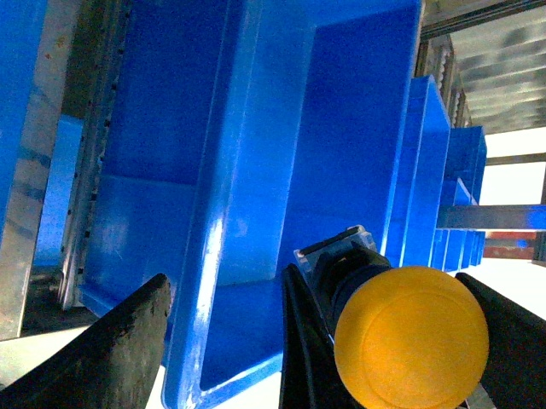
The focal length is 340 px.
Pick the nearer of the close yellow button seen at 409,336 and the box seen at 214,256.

The close yellow button

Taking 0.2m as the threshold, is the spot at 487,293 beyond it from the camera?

No

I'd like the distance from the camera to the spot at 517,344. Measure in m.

0.072m

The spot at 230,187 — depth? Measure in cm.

19.5cm

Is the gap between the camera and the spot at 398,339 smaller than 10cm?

Yes

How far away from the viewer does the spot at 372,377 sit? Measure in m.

0.074m

